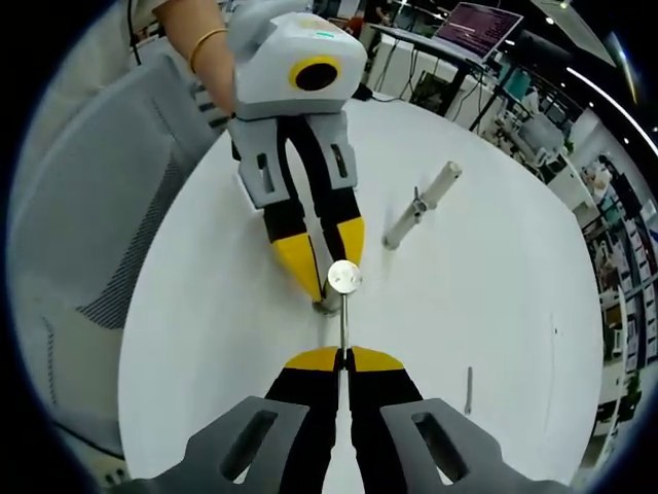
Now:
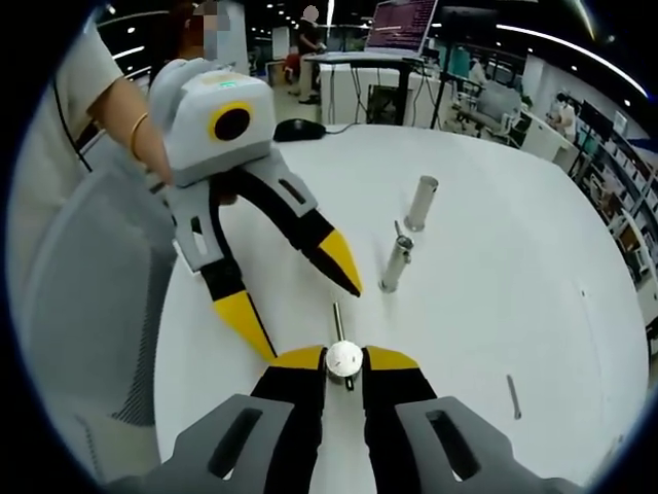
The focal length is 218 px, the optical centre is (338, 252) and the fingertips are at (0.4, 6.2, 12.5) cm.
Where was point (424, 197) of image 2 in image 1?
[445, 181]
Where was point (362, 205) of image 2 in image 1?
[387, 168]
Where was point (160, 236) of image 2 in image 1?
[189, 147]
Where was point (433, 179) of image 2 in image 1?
[458, 168]
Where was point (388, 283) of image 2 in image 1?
[391, 241]
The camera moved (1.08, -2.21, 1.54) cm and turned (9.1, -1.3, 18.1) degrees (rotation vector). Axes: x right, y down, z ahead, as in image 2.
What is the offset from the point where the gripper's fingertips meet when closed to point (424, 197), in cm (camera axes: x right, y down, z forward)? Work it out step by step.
In image 1: (445, 181)
Lens distortion: too large to triangulate
Depth ≈ 20.5 cm
Right of the camera ≈ 8.7 cm
Down from the camera ≈ -5.6 cm
From the fingertips = (right, down, depth) − fingertips = (8.7, -5.6, 20.5) − (0.4, 6.2, 12.5) = (8.3, -11.8, 8.0) cm
Is that point where the fingertips would close? no
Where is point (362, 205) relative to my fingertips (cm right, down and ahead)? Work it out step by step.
In image 1: (387, 168)
Lens distortion: too large to triangulate
Depth ≈ 26.5 cm
Right of the camera = (x − centre x) × depth / focal length = (362 − 338) × 26.5 / 218 = 2.9 cm
Down from the camera = (y − centre y) × depth / focal length = (205 − 252) × 26.5 / 218 = -5.7 cm
From the fingertips = (right, down, depth) − fingertips = (2.9, -5.7, 26.5) − (0.4, 6.2, 12.5) = (2.5, -11.9, 14.0) cm
Is that point where the fingertips would close? no
